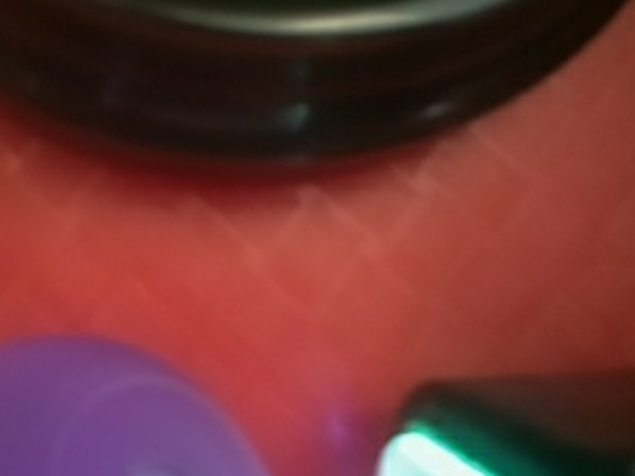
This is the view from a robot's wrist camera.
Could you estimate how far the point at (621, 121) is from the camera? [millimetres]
Around 84 mm
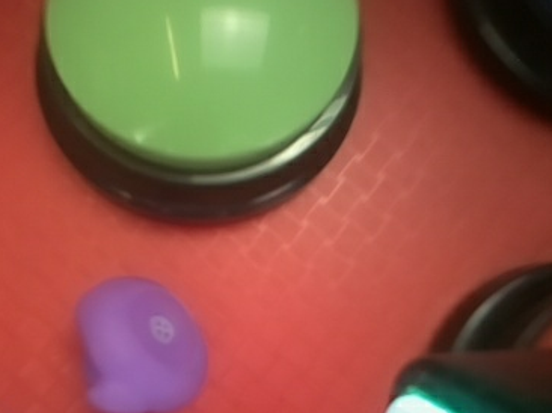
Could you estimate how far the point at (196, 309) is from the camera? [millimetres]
Around 130 mm
